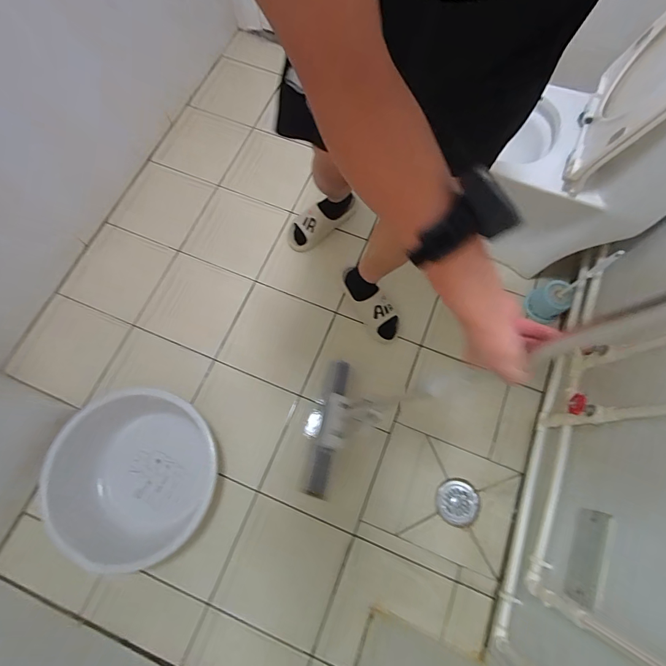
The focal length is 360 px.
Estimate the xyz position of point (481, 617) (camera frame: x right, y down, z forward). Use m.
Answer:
(0.393, 0.752, 0.962)

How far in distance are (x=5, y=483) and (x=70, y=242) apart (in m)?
0.759

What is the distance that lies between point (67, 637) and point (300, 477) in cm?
84.3

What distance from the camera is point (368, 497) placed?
3.495ft

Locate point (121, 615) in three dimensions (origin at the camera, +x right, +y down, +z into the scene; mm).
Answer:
(-579, 771, 995)

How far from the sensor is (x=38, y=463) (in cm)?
115.4

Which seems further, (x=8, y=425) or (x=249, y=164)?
(x=249, y=164)

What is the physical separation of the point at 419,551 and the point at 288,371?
64.3 centimetres

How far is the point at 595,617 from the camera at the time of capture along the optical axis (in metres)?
0.663

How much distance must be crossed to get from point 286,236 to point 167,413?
0.705 meters

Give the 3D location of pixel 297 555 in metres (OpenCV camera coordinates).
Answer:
(-0.098, 0.619, 1.014)

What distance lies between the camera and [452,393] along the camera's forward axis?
116.7 cm

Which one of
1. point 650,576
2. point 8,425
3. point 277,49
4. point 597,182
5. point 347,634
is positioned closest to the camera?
point 650,576

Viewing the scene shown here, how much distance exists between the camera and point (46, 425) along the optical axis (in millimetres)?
1196

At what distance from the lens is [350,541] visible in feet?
3.423

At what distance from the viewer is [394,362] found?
3.918 feet

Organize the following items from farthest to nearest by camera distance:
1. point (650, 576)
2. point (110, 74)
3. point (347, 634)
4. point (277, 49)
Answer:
point (277, 49), point (110, 74), point (347, 634), point (650, 576)

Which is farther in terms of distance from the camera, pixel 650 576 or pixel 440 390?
pixel 440 390

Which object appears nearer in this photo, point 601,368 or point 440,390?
point 601,368

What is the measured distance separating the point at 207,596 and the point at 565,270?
1.446 metres

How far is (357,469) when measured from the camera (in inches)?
43.38

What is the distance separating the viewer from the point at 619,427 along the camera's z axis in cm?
78.1

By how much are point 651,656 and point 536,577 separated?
0.252m
